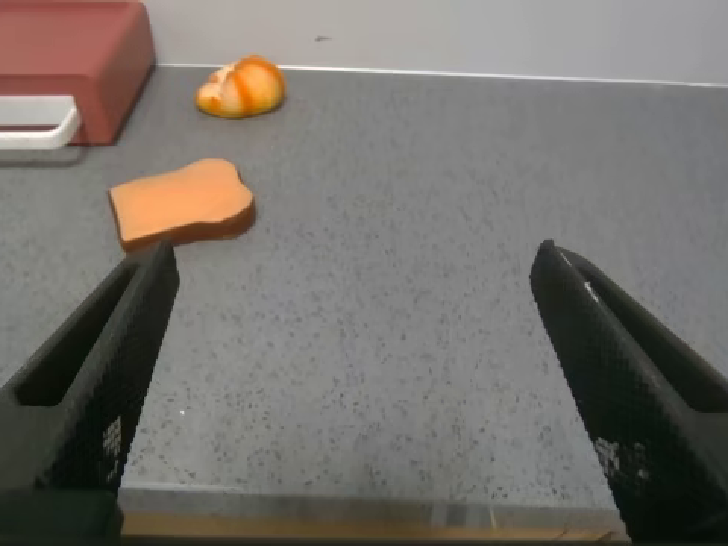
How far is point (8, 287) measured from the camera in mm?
359

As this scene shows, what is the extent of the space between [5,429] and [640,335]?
0.352 feet

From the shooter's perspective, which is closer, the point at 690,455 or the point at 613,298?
the point at 690,455

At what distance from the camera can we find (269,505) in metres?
0.277

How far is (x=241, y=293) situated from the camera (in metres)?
0.376

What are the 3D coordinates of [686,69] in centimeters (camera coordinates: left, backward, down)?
(-42.2, -69.1, -26.9)

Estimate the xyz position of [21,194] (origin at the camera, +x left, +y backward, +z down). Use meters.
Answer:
(0.326, -0.438, -0.075)

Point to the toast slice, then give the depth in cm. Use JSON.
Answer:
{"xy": [182, 203], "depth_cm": 41.1}

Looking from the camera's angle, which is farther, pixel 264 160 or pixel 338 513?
pixel 264 160

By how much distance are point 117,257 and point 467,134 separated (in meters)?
0.392

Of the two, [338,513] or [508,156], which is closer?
[338,513]

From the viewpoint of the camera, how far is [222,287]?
378 millimetres

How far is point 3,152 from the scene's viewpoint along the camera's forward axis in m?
0.484

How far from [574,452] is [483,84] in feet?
1.648

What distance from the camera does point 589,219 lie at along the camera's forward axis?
1.557ft

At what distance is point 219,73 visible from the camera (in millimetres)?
582

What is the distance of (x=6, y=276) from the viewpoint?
0.366 meters

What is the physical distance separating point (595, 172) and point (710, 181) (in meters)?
0.115
